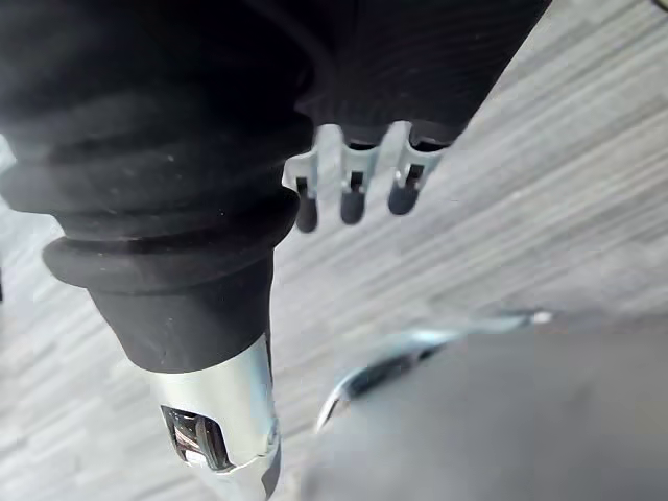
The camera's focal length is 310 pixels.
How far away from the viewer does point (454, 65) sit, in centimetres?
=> Approximately 7.1 centimetres.
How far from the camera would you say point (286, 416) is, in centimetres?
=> Approximately 67.0 centimetres.
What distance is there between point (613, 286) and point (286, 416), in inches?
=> Approximately 24.6 inches.
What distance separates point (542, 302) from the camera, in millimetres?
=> Approximately 508 millimetres.
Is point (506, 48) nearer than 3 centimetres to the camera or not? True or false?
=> False.
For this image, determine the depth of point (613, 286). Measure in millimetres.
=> Approximately 473 millimetres.
